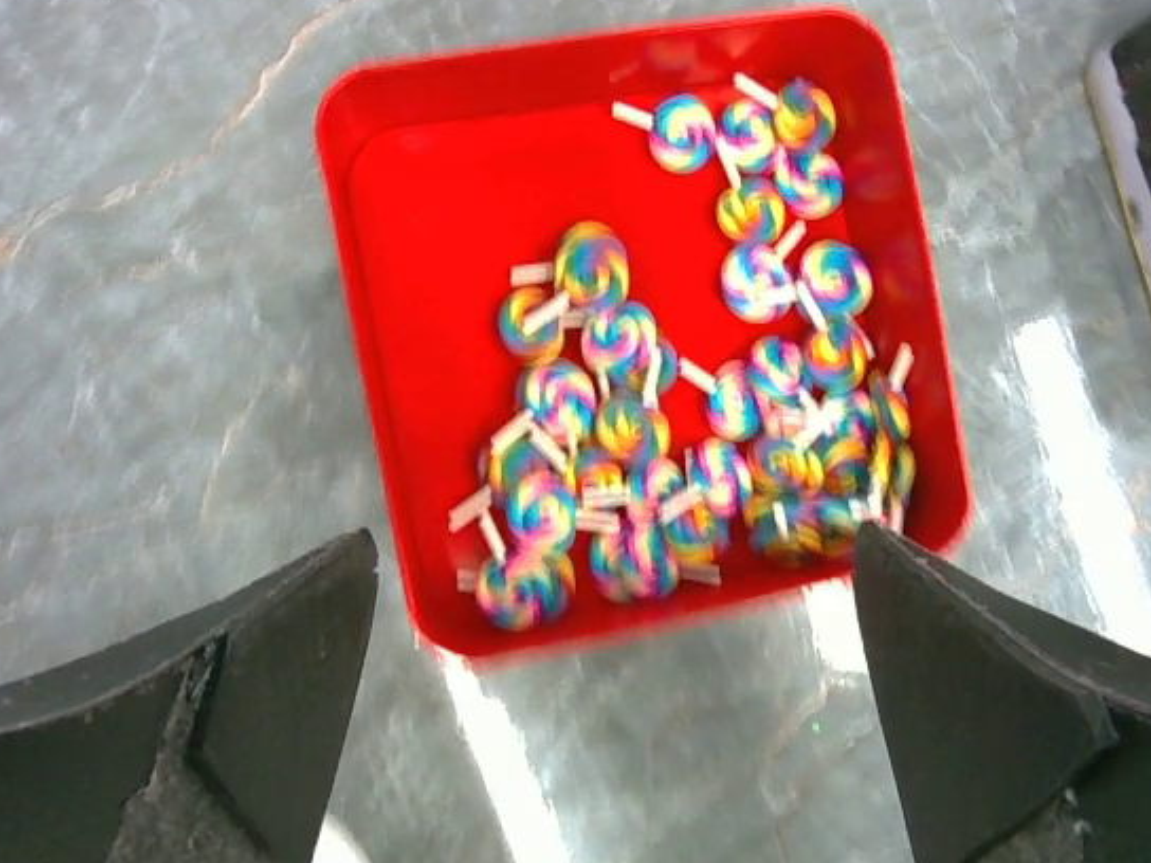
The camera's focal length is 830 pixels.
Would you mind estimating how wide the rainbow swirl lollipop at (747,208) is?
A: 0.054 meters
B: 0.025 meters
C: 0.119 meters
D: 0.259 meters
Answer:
B
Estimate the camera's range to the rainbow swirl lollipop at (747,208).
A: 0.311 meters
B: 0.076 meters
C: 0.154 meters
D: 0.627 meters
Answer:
A
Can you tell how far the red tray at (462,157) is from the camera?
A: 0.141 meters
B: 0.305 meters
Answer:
B
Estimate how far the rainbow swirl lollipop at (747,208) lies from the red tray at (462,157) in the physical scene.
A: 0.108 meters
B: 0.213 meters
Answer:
A
